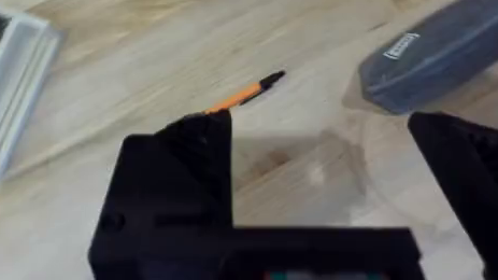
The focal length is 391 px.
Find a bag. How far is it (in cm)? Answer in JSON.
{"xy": [461, 44], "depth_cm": 37.9}
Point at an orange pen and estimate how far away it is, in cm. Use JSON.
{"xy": [246, 94], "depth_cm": 46.4}
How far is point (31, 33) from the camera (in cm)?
45.9
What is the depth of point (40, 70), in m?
0.468
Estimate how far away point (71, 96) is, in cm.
47.2
